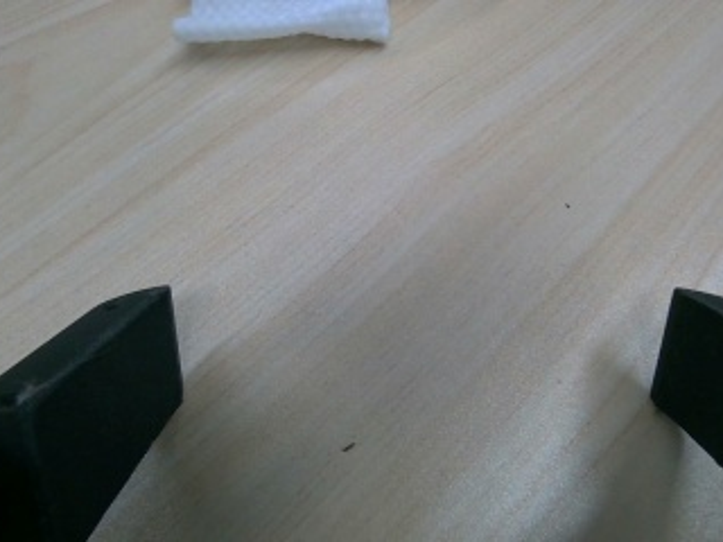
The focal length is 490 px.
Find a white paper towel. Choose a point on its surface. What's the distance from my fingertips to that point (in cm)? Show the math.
Where the fingertips would meet: at (417, 299), depth ≈ 11.2 cm
White paper towel: at (224, 23), depth ≈ 13.1 cm
Ahead = object depth - fingertip depth = 13.1 - 11.2 = 1.9 cm
Right of the fingertips ≈ -5.0 cm
Down from the fingertips ≈ -7.3 cm
Straight-line distance = √(ahead² + right² + down²) = √(1.9² + (-5.0)² + (-7.3)²) = 9.0 cm
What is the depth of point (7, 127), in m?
0.13
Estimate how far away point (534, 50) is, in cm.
14.2
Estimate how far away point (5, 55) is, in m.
0.14
